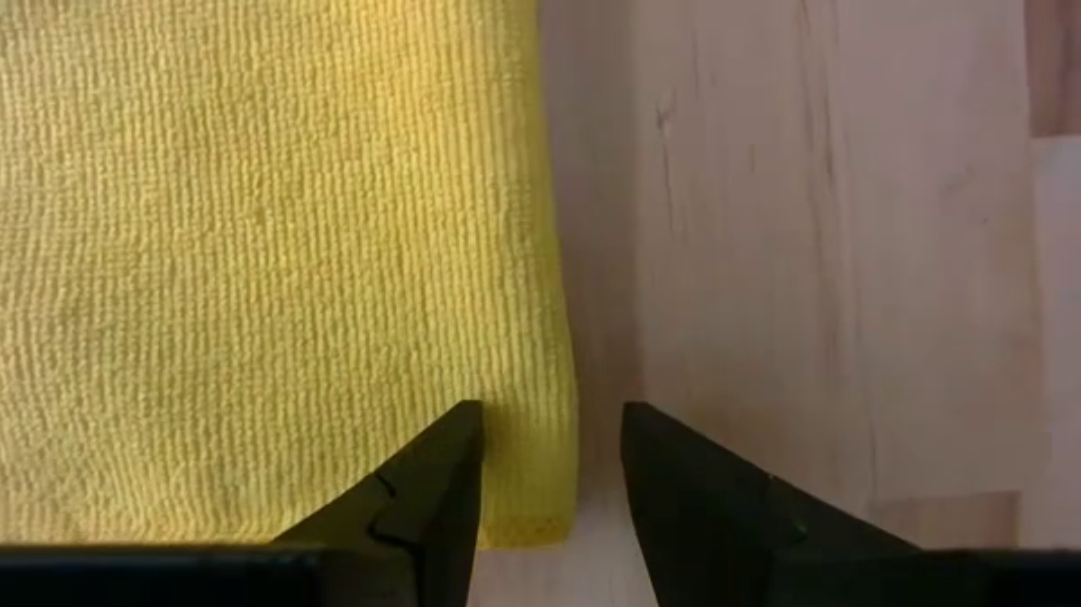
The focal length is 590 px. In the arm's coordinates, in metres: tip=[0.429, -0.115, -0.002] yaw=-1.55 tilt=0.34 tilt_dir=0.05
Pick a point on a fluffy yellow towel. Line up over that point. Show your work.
Fluffy yellow towel: at (245, 267)
Spot straight below the gripper: (563, 431)
Gap right in the image ≈ -0.060 m
Gap up in the image ≈ 0.031 m
Image right, in the arm's axes = (cos(yaw), sin(yaw)) = (cos(-1.55), sin(-1.55)) = (0.021, -1.000)
Image up, in the arm's axes = (-sin(yaw), cos(yaw)) = (1.000, 0.021)
Move = gap right · image right + gap up · image up = -0.060 · (0.021, -1.000) + 0.031 · (1.000, 0.021) = (0.030, 0.061) m
Goal = tip + move = (0.429, -0.115) + (0.030, 0.061) = (0.459, -0.054) m
Length of the move = √(0.030² + 0.061²) = 0.068 m
Lined up already (within 0.02 m)? 0.068 ≥ 0.02, so no
